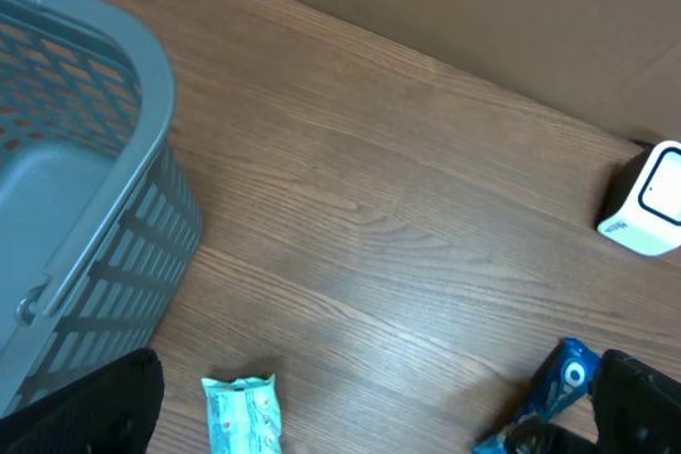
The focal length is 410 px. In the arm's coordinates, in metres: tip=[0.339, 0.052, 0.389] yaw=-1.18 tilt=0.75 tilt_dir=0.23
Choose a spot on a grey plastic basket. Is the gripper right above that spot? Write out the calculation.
Grey plastic basket: at (86, 221)
Spot straight below the gripper: (322, 352)
Error right in the image ≈ -0.135 m
Error up in the image ≈ 0.069 m
Image right, in the arm's axes = (cos(yaw), sin(yaw)) = (cos(-1.18), sin(-1.18)) = (0.381, -0.925)
Image up, in the arm's axes = (-sin(yaw), cos(yaw)) = (0.925, 0.381)
Move = error right × image right + error up × image up = -0.135 × (0.381, -0.925) + 0.069 × (0.925, 0.381) = (0.012, 0.151) m
Goal = tip + move = (0.339, 0.052) + (0.012, 0.151) = (0.351, 0.203) m
Distance to move = √(0.012² + 0.151²) = 0.151 m
Lined up (within 0.02 m)? 0.151 ≥ 0.02, so no
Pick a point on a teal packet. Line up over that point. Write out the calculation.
Teal packet: at (242, 402)
Spot straight below the gripper: (322, 352)
Error right in the image ≈ -0.079 m
Error up in the image ≈ -0.050 m
Image right, in the arm's axes = (cos(yaw), sin(yaw)) = (cos(-1.18), sin(-1.18)) = (0.381, -0.925)
Image up, in the arm's axes = (-sin(yaw), cos(yaw)) = (0.925, 0.381)
Move = error right × image right + error up × image up = -0.079 × (0.381, -0.925) + (-0.050) × (0.925, 0.381) = (-0.076, 0.054) m
Goal = tip + move = (0.339, 0.052) + (-0.076, 0.054) = (0.263, 0.106) m
Distance to move = √((-0.076)² + 0.054²) = 0.093 m
Lined up to begin with (within 0.02 m)? 0.093 ≥ 0.02, so no
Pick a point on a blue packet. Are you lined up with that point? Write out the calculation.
Blue packet: at (563, 389)
Spot straight below the gripper: (322, 352)
Error right in the image ≈ 0.253 m
Error up in the image ≈ -0.037 m
Image right, in the arm's axes = (cos(yaw), sin(yaw)) = (cos(-1.18), sin(-1.18)) = (0.381, -0.925)
Image up, in the arm's axes = (-sin(yaw), cos(yaw)) = (0.925, 0.381)
Move = error right × image right + error up × image up = 0.253 × (0.381, -0.925) + (-0.037) × (0.925, 0.381) = (0.062, -0.248) m
Goal = tip + move = (0.339, 0.052) + (0.062, -0.248) = (0.401, -0.196) m
Distance to move = √(0.062² + (-0.248)²) = 0.256 m
Lined up (within 0.02 m)? 0.256 ≥ 0.02, so no
